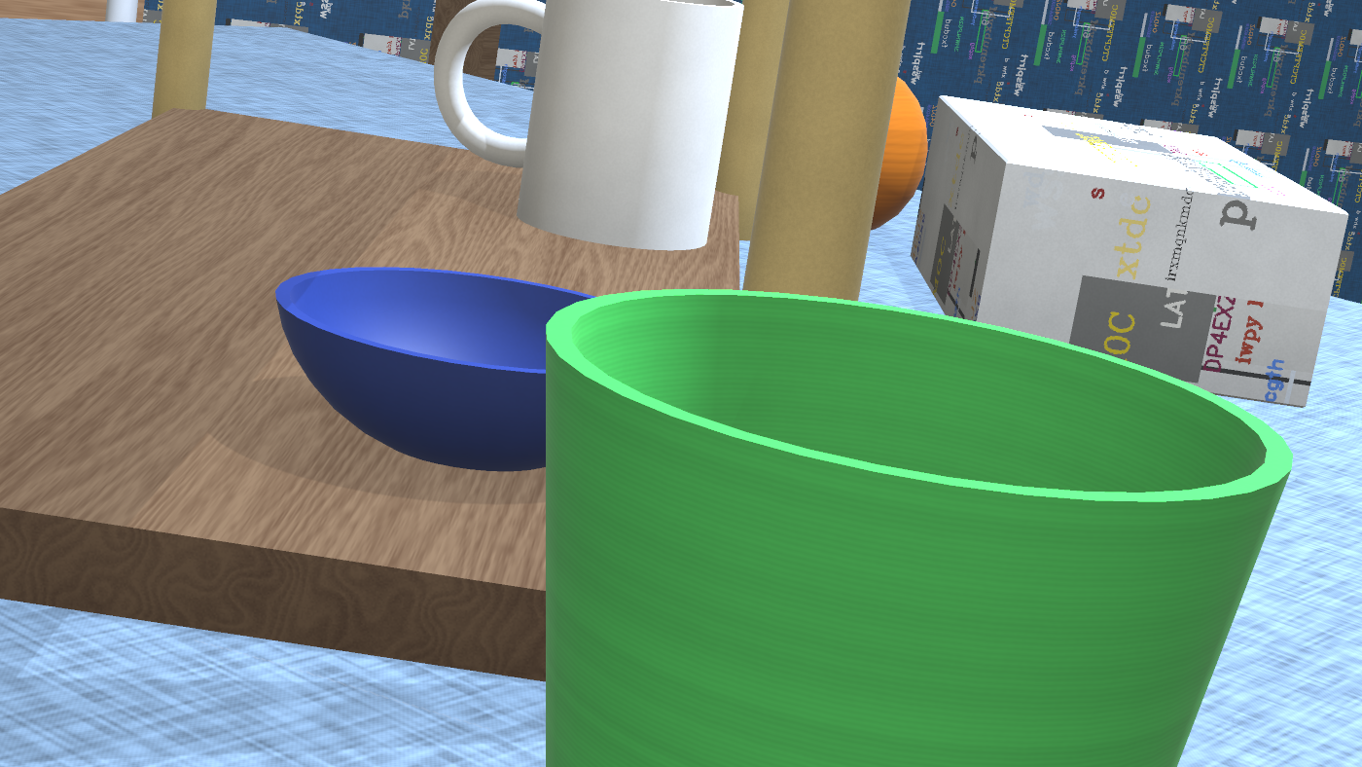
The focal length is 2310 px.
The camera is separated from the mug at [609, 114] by 74.4 cm.
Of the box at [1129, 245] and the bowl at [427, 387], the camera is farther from the box.
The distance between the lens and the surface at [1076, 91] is 465.4 cm.
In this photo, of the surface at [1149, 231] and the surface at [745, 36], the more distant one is the surface at [745, 36].
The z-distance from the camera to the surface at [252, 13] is 397.5 cm.
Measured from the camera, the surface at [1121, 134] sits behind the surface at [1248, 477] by 61.4 cm.
